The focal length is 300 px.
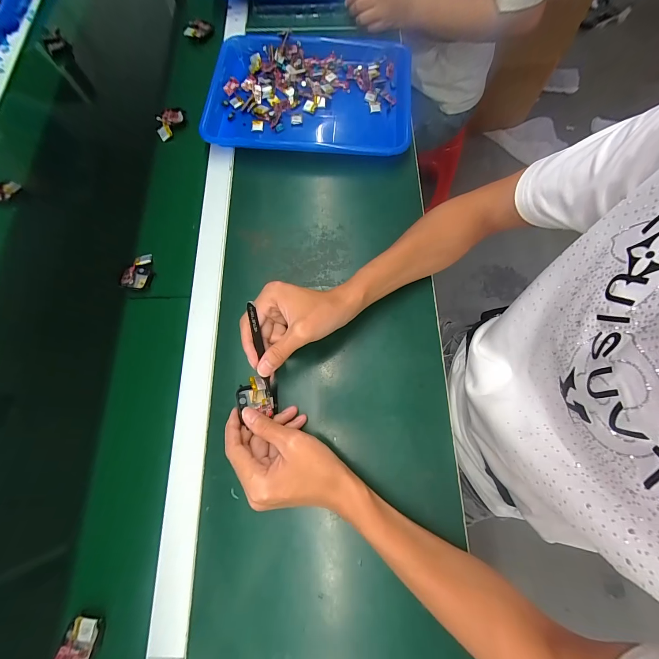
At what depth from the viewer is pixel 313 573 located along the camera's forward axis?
0.32 meters

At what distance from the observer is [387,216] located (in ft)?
1.46

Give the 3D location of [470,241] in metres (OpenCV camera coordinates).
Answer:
(0.187, -0.116, 0.391)

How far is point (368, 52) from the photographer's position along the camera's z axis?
20.68 inches

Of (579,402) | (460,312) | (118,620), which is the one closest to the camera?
(579,402)

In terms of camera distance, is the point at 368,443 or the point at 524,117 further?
the point at 524,117

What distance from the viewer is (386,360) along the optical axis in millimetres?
388

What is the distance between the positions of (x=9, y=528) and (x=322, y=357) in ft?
2.63

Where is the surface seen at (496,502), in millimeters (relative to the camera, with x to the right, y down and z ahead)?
(256, 264, 451)

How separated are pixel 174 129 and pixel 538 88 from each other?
1.54 meters

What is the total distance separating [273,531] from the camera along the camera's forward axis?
12.95 inches

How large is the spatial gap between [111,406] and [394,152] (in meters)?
0.57

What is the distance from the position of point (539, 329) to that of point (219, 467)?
16.29 inches

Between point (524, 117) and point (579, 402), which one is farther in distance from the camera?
point (524, 117)

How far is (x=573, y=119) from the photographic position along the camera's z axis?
4.479 ft

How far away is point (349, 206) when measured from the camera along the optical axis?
1.500ft

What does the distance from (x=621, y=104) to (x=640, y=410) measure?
201.1cm

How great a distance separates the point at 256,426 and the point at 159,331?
0.26 metres

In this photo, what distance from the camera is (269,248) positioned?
1.428 feet

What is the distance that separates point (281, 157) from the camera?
0.50 meters

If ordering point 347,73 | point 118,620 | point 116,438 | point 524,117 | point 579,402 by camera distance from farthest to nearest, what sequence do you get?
1. point 524,117
2. point 347,73
3. point 116,438
4. point 118,620
5. point 579,402

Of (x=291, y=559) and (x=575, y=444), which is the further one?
(x=291, y=559)

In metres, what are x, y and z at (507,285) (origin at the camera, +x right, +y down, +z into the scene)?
(0.698, -0.173, 1.156)
